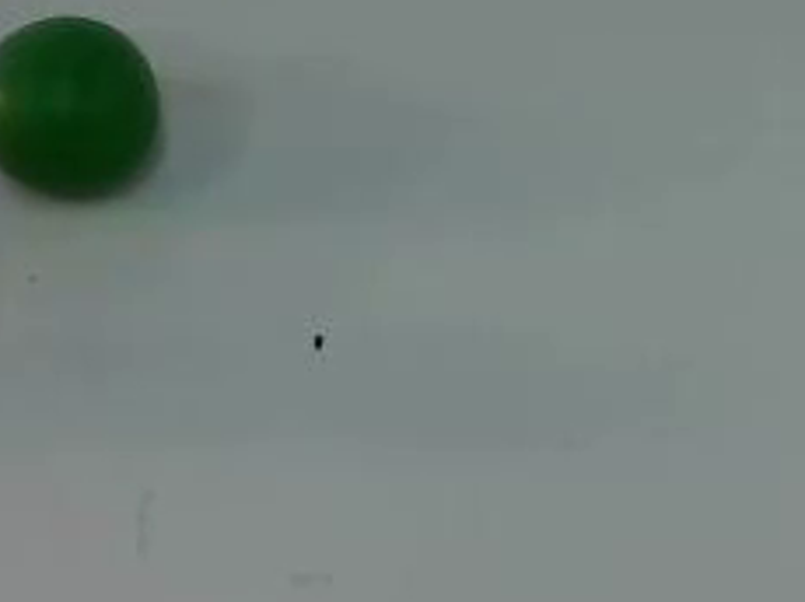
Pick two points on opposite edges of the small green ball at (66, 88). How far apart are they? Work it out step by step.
Actual span ≈ 4.1 cm
Edges: (66, 19), (66, 194)
Span in the image = 194 - 19 = 175 px
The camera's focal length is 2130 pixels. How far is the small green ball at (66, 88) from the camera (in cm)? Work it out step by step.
Depth = focal length · actual span / span in the image = 2130 · 4.1 / 175 = 49.9 cm
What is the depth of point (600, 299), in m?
0.496
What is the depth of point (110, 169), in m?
0.507
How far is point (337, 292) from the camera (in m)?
0.500
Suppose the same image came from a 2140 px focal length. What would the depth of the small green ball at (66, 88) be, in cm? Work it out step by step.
Depth = focal length · actual span / span in the image = 2140 · 4.1 / 175 = 50.1 cm
